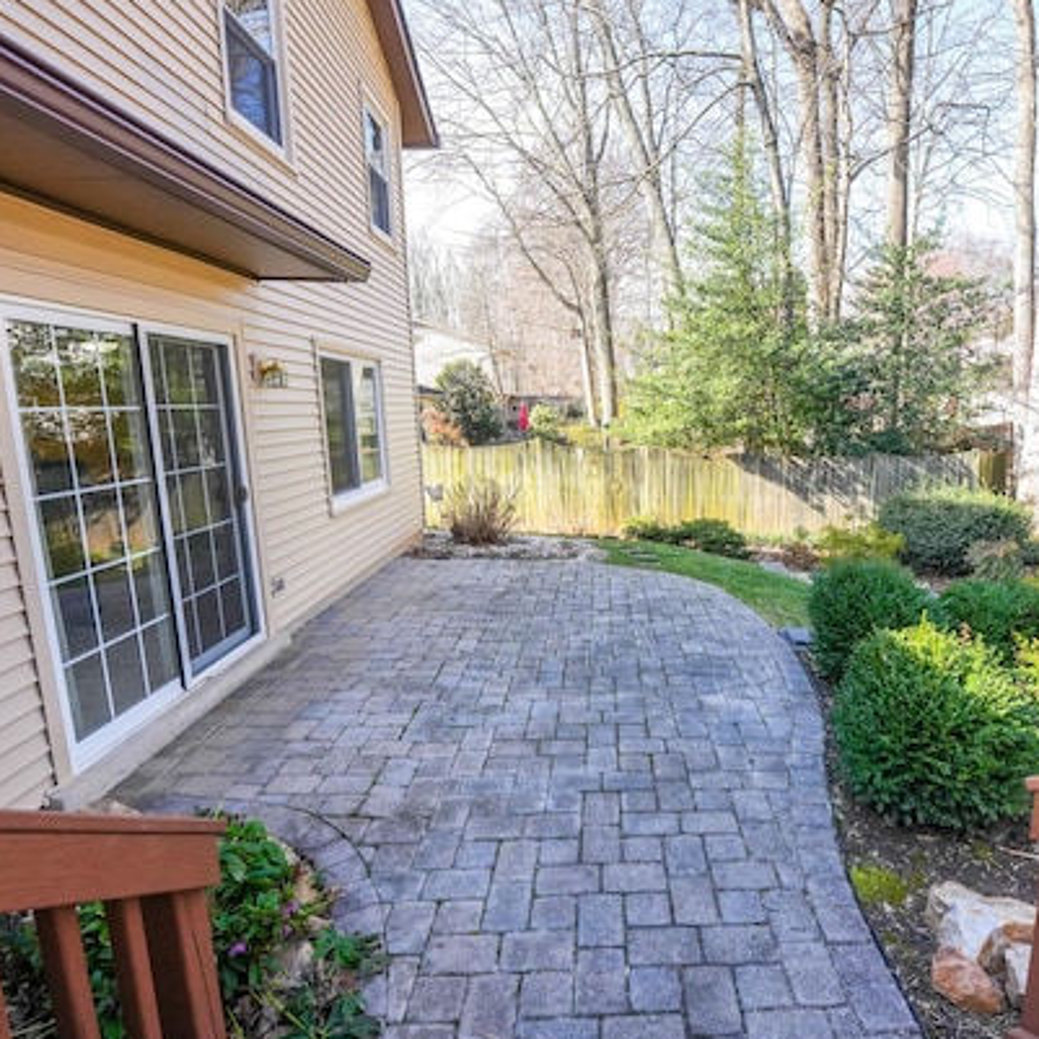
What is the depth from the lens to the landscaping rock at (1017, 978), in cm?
233.6
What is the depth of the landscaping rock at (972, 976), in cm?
233.0
